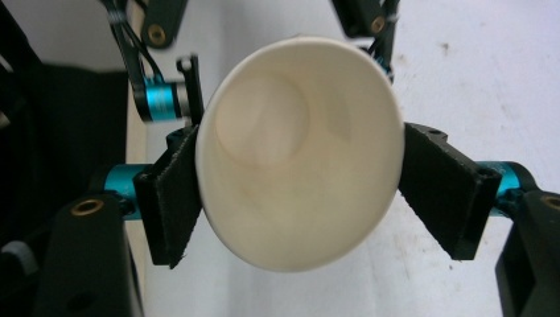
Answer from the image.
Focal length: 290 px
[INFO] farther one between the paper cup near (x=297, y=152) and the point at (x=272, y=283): The point at (x=272, y=283).
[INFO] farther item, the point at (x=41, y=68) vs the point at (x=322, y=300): The point at (x=41, y=68).
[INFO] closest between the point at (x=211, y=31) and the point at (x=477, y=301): The point at (x=477, y=301).
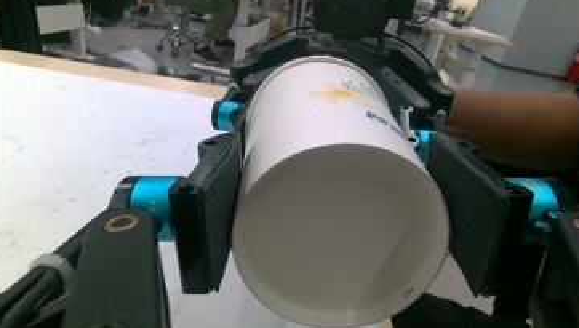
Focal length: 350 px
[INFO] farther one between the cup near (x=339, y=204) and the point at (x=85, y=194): The point at (x=85, y=194).
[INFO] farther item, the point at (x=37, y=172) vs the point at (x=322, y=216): The point at (x=37, y=172).
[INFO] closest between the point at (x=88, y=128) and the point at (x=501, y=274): The point at (x=501, y=274).
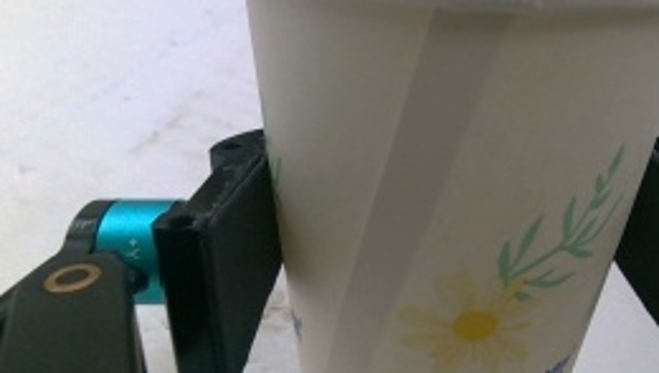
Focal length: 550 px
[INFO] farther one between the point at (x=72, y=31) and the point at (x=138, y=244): The point at (x=72, y=31).
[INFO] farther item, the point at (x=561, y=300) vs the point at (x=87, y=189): The point at (x=87, y=189).
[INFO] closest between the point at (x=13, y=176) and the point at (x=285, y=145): The point at (x=285, y=145).
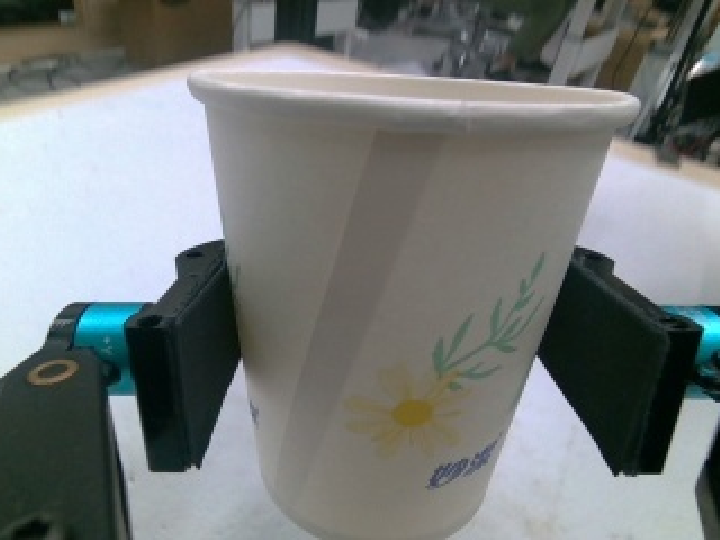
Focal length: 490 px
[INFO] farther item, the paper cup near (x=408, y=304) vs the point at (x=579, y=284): The point at (x=579, y=284).
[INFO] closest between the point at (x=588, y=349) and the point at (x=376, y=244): The point at (x=376, y=244).
